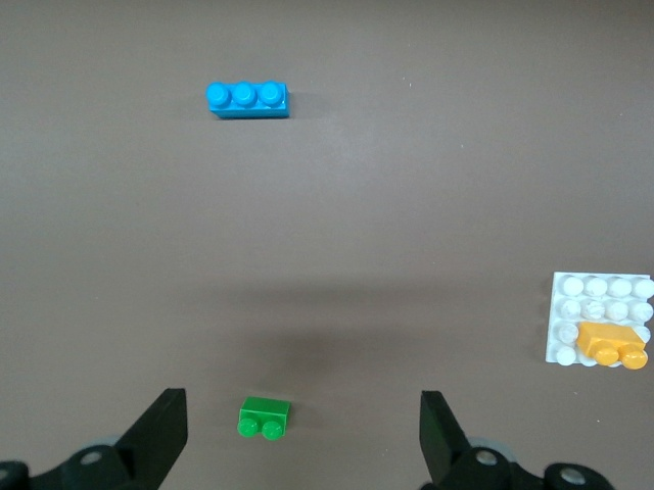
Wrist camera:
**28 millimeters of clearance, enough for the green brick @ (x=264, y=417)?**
nope

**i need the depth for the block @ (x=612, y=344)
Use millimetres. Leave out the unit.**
489

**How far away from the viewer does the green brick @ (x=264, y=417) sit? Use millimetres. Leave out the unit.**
519

